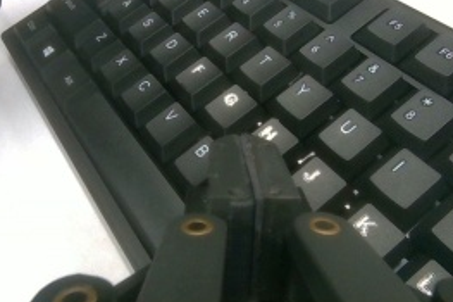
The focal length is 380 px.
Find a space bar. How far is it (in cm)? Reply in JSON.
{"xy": [148, 202], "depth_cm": 11.6}
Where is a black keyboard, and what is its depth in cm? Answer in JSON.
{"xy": [216, 38], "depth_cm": 14.1}
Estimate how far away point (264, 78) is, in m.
0.126
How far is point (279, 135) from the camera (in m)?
0.115
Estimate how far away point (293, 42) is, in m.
0.133
